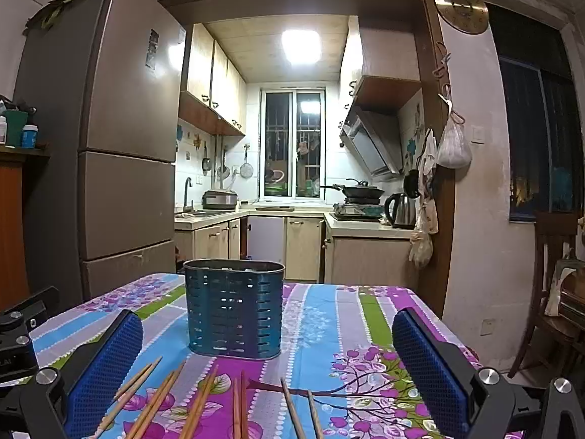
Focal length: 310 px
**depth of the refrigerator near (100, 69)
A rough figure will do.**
82cm.

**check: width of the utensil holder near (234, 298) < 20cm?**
Yes.

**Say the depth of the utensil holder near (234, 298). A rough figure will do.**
43cm.

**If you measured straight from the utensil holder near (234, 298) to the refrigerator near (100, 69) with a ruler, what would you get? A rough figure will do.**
87cm.

